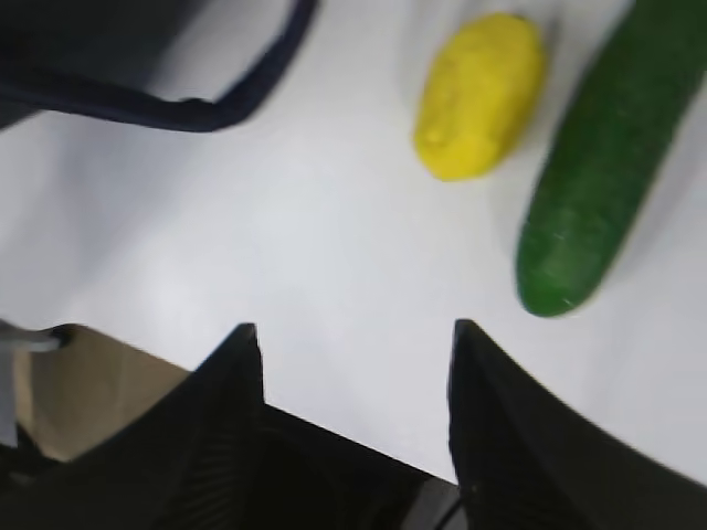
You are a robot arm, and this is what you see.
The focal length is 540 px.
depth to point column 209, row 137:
38 centimetres
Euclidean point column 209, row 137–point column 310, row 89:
9 centimetres
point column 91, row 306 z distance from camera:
49 centimetres
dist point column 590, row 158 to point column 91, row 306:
44 centimetres
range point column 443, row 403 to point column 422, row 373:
2 centimetres
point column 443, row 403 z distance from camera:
31 centimetres
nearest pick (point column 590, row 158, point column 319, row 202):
point column 590, row 158
